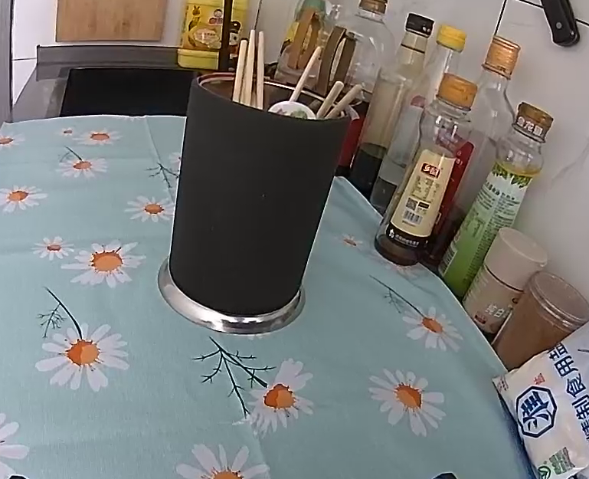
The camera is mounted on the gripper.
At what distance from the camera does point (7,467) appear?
approximately 7.9 inches
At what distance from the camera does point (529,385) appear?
approximately 12.7 inches
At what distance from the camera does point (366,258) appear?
approximately 18.8 inches
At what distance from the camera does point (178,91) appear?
approximately 43.1 inches
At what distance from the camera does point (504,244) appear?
approximately 15.3 inches
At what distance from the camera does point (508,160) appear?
approximately 16.0 inches
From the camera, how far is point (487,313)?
approximately 16.2 inches
